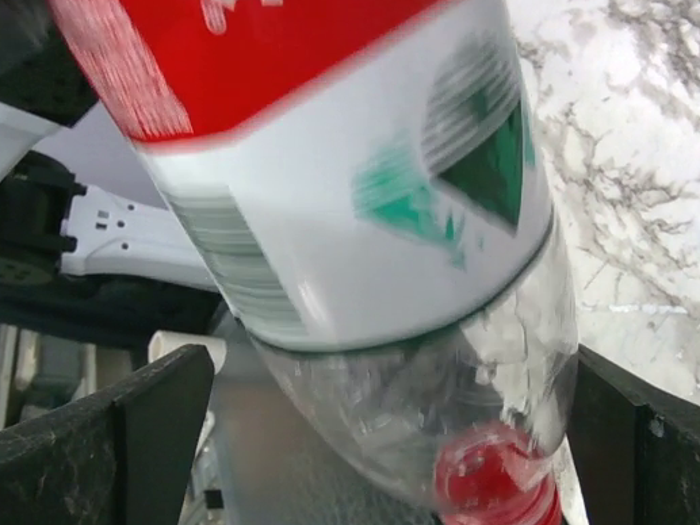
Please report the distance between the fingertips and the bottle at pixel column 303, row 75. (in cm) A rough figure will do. About 9 centimetres
